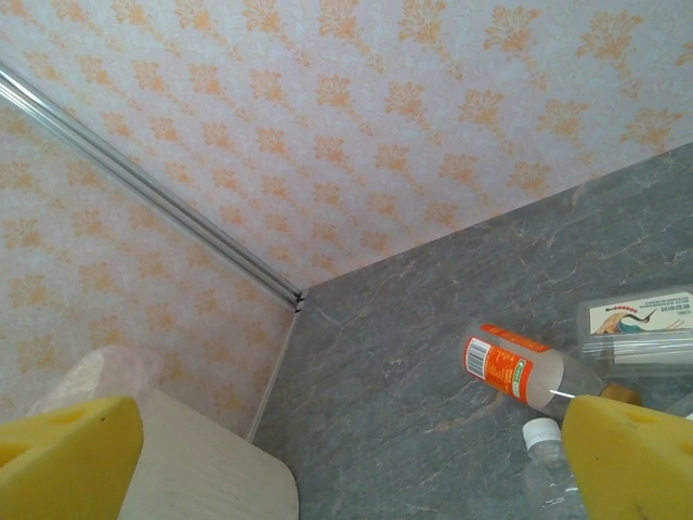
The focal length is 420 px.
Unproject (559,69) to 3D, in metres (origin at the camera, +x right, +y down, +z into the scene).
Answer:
(0.227, -0.203, 0.457)

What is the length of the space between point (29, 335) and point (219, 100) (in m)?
0.44

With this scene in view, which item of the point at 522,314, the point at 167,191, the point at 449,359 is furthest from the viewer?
the point at 167,191

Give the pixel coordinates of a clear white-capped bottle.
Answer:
(541, 439)

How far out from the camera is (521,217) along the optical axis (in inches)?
23.07

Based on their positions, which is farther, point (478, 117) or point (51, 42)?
point (51, 42)

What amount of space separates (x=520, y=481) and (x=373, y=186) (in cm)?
43.7

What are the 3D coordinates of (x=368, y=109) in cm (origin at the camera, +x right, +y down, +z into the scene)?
(2.4, -19.3, 55.8)

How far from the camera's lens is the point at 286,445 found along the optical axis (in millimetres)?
641

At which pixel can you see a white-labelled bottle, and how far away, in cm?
[638,325], 33.2 cm

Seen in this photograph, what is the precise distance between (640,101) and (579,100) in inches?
2.37

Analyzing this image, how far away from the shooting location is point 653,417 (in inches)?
3.11

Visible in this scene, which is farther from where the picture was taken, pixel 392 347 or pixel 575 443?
pixel 392 347

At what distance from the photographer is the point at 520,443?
39.9 cm

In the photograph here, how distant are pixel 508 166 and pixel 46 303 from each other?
2.324ft

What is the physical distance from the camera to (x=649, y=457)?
0.07 meters

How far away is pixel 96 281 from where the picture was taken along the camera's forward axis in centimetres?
69.9

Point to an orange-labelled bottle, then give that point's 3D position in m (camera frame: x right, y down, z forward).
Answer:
(510, 366), at (0.148, 0.102, 0.390)

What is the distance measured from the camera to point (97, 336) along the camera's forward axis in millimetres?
678

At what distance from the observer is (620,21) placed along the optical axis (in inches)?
16.08
